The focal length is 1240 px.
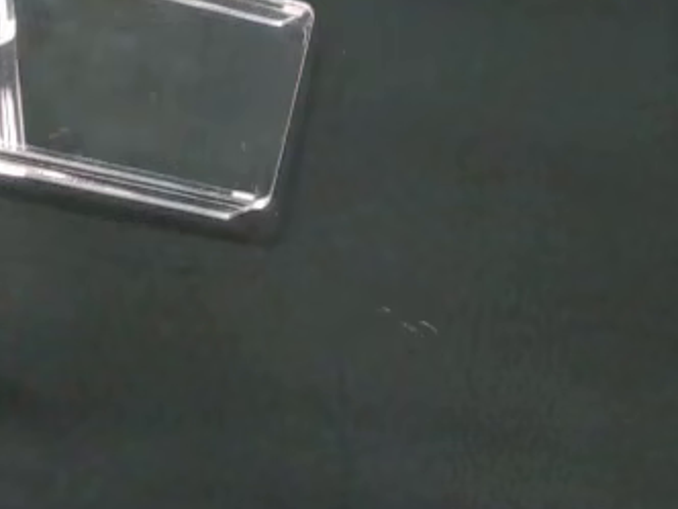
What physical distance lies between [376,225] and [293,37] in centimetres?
8.8

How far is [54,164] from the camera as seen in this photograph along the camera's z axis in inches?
16.17

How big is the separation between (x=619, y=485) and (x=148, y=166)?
0.182 m

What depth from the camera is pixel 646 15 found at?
49.7 centimetres

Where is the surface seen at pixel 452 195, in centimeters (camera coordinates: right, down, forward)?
(3.9, -2.0, 42.5)

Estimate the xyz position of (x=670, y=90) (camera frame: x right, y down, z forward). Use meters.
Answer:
(0.128, -0.063, 0.472)

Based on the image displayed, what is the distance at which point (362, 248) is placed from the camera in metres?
0.407

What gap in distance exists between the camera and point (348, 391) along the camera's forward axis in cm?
37.5

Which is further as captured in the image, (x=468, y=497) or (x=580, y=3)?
(x=580, y=3)

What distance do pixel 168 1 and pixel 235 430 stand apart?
174 millimetres

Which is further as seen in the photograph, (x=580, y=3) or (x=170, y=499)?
(x=580, y=3)

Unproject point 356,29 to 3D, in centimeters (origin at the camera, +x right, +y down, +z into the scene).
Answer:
(0.7, -8.4, 46.7)

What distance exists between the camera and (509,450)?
37.0 cm

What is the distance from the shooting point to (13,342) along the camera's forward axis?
14.65 inches

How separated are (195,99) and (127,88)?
23 mm

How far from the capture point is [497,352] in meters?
0.390

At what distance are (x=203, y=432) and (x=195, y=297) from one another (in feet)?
0.152

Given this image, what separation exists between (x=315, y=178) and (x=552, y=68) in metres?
0.111

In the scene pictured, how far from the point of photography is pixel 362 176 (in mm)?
425

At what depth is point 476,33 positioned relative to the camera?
47.6cm
